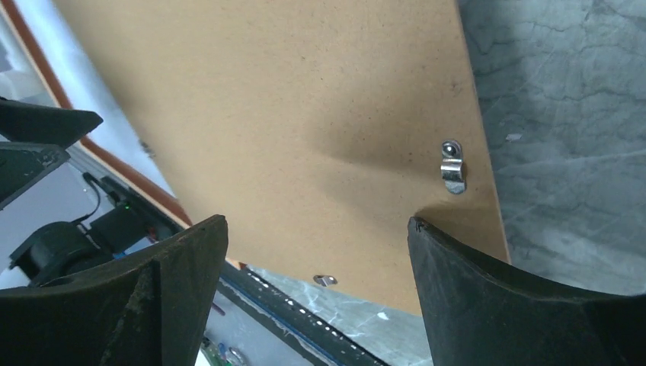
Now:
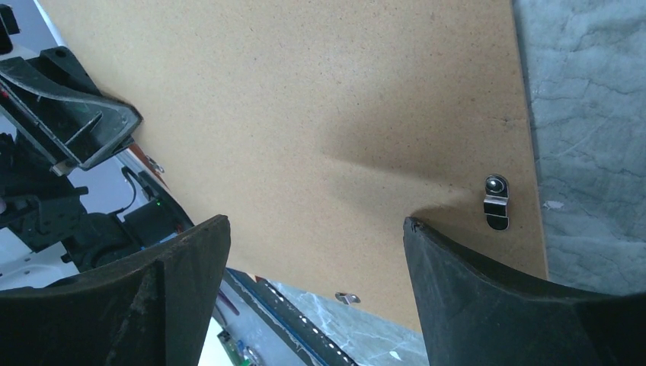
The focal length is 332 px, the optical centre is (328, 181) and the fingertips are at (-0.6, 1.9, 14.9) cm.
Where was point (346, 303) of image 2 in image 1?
[324, 285]
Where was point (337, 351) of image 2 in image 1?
[326, 327]
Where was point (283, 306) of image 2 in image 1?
[268, 293]
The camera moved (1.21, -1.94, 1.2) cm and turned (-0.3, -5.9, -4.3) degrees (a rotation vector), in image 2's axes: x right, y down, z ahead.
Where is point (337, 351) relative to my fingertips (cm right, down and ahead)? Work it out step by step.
In image 1: (326, 327)
Lens distortion: small
Without the rotation = (326, 327) rotated by (0.3, 5.9, 4.3) degrees = (349, 326)
Shift in y = 326 - 351 = -25 px
Pixels from centre = 326 - 181 = 145 px
Depth = (focal length · move down - pixels from centre · move ahead) / shift = (332 · (-1.94) - 145 · 1.2) / (-25) = (-644.08 - 174) / (-25) = -818.08 / (-25) = 32.7 cm
Right of the camera = (x - centre x) · depth / focal length = (337 - 328) · 32.7 / 332 = 0.9 cm
Down from the camera = (y - centre y) · depth / focal length = (351 - 181) · 32.7 / 332 = 16.7 cm
From the fingertips = (right, down, depth) - fingertips = (0.9, 16.7, 32.7) - (-0.6, 1.9, 14.9) = (1.5, 14.8, 17.8) cm
Would the fingertips close on that exact spot? no
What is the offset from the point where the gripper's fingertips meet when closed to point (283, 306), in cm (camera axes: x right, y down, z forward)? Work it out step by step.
In image 1: (268, 293)
Lens distortion: small
Without the rotation = (268, 293) rotated by (0.3, 5.9, 4.3) degrees = (295, 286)
Shift in y = 286 - 306 = -20 px
Pixels from centre = 286 - 181 = 105 px
Depth = (focal length · move down - pixels from centre · move ahead) / shift = (332 · (-1.94) - 105 · 1.2) / (-20) = (-644.08 - 126) / (-20) = -770.08 / (-20) = 38.5 cm
Right of the camera = (x - centre x) · depth / focal length = (283 - 328) · 38.5 / 332 = -5.2 cm
Down from the camera = (y - centre y) · depth / focal length = (306 - 181) · 38.5 / 332 = 14.5 cm
From the fingertips = (right, down, depth) - fingertips = (-5.2, 14.5, 38.5) - (-0.6, 1.9, 14.9) = (-4.6, 12.6, 23.6) cm
Would the fingertips close on that exact spot? no
